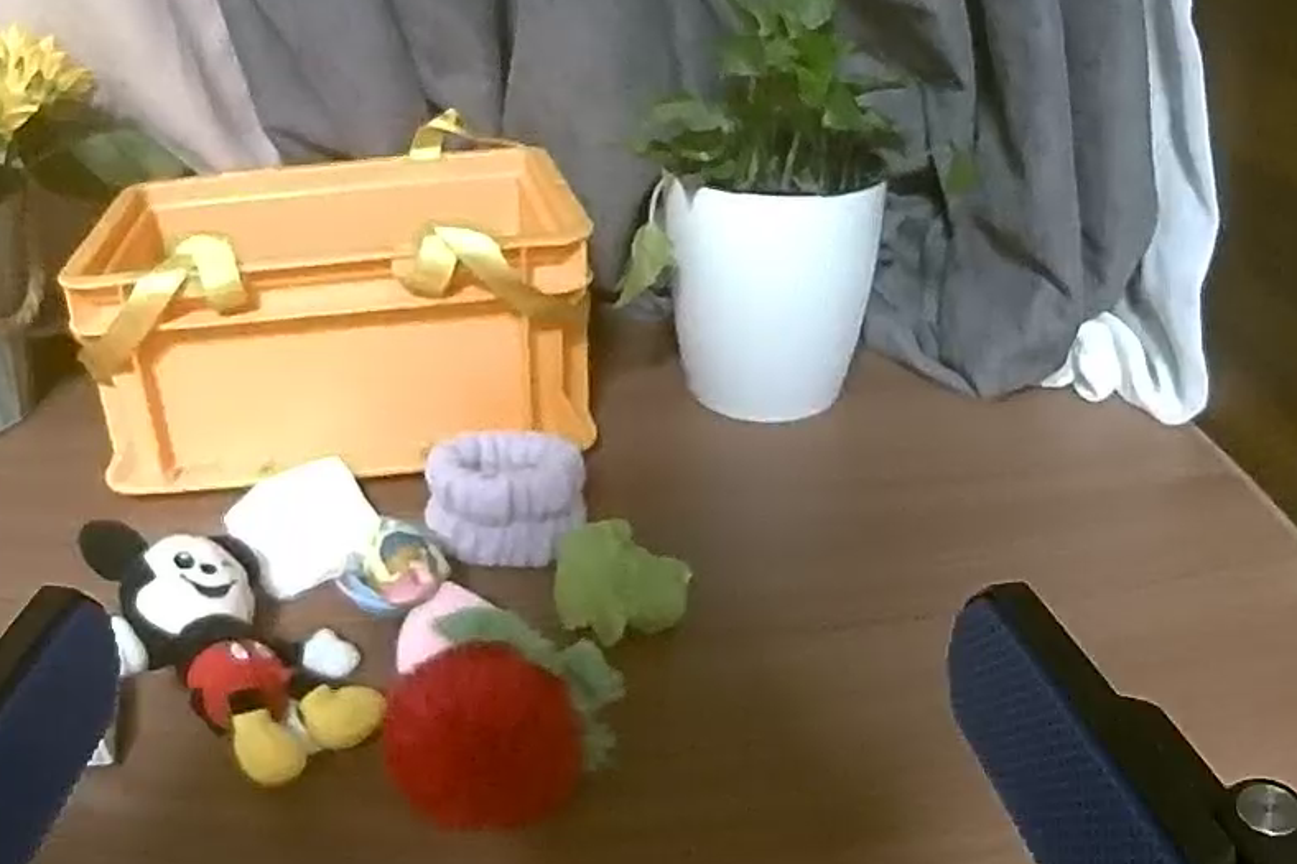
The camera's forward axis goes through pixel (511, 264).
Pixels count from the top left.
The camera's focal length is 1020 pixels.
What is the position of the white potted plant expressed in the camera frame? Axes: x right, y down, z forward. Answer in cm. (13.6, -1.5, 56.5)
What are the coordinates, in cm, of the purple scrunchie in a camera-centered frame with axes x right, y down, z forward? (-1.1, 9.7, 48.1)
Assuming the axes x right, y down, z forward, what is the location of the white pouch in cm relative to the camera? (-11.9, 12.1, 52.1)
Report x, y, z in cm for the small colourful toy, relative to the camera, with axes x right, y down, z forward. (-6.0, 12.0, 44.2)
